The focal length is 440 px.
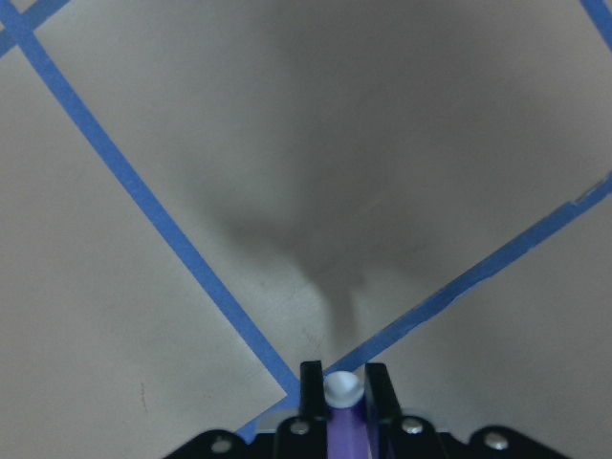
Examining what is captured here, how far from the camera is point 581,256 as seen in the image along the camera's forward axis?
0.233m

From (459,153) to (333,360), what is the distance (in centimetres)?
12.8

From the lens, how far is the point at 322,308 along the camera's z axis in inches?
9.38

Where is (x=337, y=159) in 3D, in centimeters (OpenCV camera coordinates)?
(1.5, -3.7, 23.0)

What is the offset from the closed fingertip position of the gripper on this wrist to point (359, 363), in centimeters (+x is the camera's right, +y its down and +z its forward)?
(1.5, 1.5, 8.1)

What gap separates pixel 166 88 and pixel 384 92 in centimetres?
11.1

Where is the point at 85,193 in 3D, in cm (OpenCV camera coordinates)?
(-11.7, -2.0, 23.4)

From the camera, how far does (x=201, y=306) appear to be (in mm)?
239

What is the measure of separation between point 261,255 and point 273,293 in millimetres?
21

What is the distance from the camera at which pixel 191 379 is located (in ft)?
0.799

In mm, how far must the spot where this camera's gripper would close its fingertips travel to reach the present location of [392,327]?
85

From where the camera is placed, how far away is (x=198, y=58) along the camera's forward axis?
225 millimetres

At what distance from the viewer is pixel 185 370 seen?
0.798 ft

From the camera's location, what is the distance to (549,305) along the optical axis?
0.236 meters

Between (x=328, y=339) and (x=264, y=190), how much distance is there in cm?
8.7

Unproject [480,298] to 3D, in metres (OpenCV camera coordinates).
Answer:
(0.091, 0.036, 0.236)

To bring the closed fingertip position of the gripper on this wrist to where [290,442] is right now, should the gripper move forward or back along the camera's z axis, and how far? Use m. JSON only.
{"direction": "back", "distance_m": 0.052}

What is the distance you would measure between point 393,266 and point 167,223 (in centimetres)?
12.2

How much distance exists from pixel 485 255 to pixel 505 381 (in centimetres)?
7.0

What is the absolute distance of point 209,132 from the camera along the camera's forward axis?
9.02 inches

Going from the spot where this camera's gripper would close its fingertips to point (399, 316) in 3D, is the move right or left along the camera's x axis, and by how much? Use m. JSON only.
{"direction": "right", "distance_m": 0.036}

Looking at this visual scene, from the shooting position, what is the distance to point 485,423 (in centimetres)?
24.4
